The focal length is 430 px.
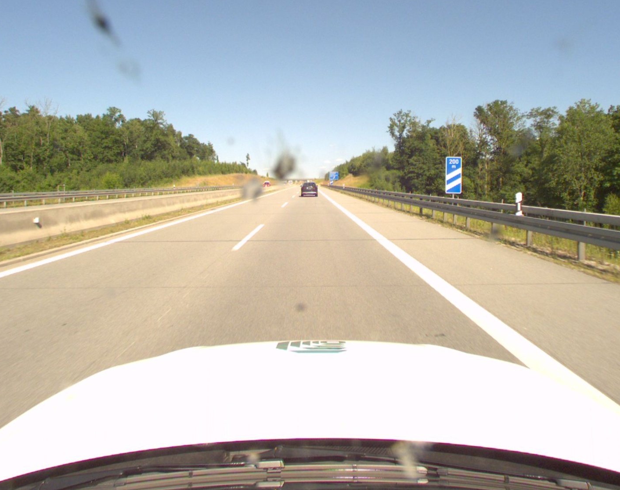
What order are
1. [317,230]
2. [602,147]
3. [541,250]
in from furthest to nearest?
1. [602,147]
2. [317,230]
3. [541,250]

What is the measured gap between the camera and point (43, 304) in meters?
5.66

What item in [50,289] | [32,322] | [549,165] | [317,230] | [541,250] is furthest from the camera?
[549,165]

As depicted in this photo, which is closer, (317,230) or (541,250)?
(541,250)

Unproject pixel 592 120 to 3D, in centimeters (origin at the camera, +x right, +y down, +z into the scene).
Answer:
(4415, -1927, 6478)

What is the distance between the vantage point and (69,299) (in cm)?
581

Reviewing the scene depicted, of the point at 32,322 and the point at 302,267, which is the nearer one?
the point at 32,322

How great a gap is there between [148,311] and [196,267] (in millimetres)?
2624

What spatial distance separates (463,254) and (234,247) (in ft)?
16.9

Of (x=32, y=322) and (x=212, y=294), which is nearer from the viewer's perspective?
(x=32, y=322)

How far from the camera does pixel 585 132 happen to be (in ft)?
221

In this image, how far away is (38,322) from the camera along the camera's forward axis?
16.4 ft

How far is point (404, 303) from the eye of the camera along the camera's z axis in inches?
216

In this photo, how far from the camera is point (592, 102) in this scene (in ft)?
217

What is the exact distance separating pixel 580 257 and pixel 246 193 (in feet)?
137

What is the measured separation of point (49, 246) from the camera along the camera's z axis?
34.5 ft

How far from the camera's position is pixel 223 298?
5.79 metres

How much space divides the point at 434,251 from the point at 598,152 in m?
68.7

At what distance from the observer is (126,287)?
6.51m

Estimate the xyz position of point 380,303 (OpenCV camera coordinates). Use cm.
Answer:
(88, 69, 555)

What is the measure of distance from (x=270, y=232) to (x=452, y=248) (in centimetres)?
573

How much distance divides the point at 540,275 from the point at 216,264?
5.60 meters

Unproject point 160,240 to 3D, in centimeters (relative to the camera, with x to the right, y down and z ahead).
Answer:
(-402, -14, 1154)
